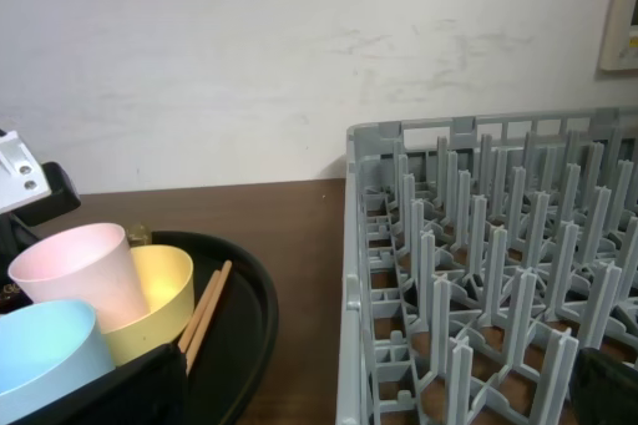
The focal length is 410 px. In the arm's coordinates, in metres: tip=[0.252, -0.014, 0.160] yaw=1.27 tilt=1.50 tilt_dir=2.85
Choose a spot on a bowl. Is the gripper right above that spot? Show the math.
Bowl: pixel (44, 344)
Going straight down, the gripper lands: below the image
Offset right in the image ≈ -0.220 m
Offset up in the image ≈ 0.117 m
Image right, in the arm's axes = (cos(yaw), sin(yaw)) = (cos(1.27), sin(1.27)) = (0.296, 0.955)
Image up, in the arm's axes = (-sin(yaw), cos(yaw)) = (-0.955, 0.296)
Move = offset right * image right + offset up * image up = -0.220 * (0.296, 0.955) + 0.117 * (-0.955, 0.296) = (-0.177, -0.175) m
Target = tip + move = (0.252, -0.014) + (-0.177, -0.175) = (0.075, -0.189) m
Length of the move = sqrt((-0.177)^2 + (-0.175)^2) = 0.249 m
Lined up (within 0.02 m)? 0.249 >= 0.02, so no
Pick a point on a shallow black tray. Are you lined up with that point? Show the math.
Shallow black tray: pixel (234, 354)
Going straight down, the gripper lands: below the image
Offset right in the image ≈ -0.123 m
Offset up in the image ≈ 0.161 m
Image right, in the arm's axes = (cos(yaw), sin(yaw)) = (cos(1.27), sin(1.27)) = (0.296, 0.955)
Image up, in the arm's axes = (-sin(yaw), cos(yaw)) = (-0.955, 0.296)
Move = offset right * image right + offset up * image up = -0.123 * (0.296, 0.955) + 0.161 * (-0.955, 0.296) = (-0.190, -0.070) m
Target = tip + move = (0.252, -0.014) + (-0.190, -0.070) = (0.062, -0.084) m
Length of the move = sqrt((-0.190)^2 + (-0.070)^2) = 0.202 m
Lined up (within 0.02 m)? 0.202 >= 0.02, so no
